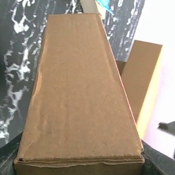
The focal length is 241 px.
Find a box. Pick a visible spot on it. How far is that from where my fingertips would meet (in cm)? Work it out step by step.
Where the fingertips would meet: at (80, 133), depth ~ 14.9 cm
Box: at (78, 113), depth ~ 11.4 cm
Ahead = object depth - fingertip depth = 11.4 - 14.9 = -3.5 cm
Right of the fingertips ~ 0.0 cm
Down from the fingertips ~ -1.4 cm
Distance = sqrt(ahead**2 + right**2 + down**2) = sqrt((-3.5)**2 + 0.0**2 + (-1.4)**2) = 3.8 cm
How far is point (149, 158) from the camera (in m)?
0.093
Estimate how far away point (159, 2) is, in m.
0.823
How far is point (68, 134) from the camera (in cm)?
10.4
